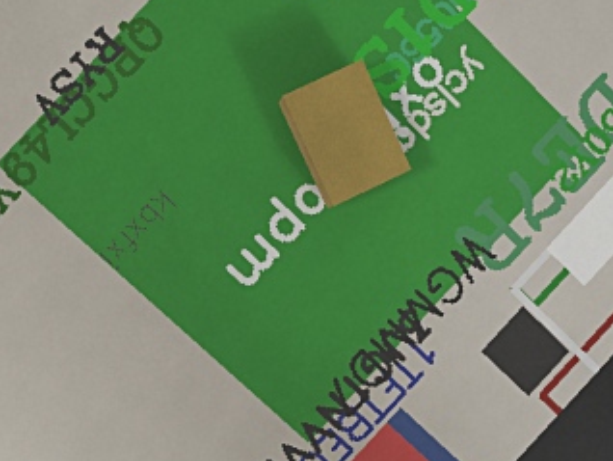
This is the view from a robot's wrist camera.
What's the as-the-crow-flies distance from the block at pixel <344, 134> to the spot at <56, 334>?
The segment joining the block at pixel <344, 134> and the spot at <56, 334> has a length of 12.2cm.
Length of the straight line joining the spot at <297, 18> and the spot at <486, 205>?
The straight-line distance between the spot at <297, 18> and the spot at <486, 205> is 9.6cm.
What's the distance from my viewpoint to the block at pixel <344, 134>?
The z-distance from the camera to the block at pixel <344, 134> is 27.3cm.
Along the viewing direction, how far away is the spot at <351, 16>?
The picture puts the spot at <351, 16> at a depth of 29.1cm.
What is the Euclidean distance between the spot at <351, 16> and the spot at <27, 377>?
The estimated distance from the spot at <27, 377> to the spot at <351, 16> is 17.2cm.
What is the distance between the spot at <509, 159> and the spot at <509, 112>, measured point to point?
The distance from the spot at <509, 159> to the spot at <509, 112> is 1.7cm.
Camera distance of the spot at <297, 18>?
The camera's distance to the spot at <297, 18> comes out to 28.9cm.
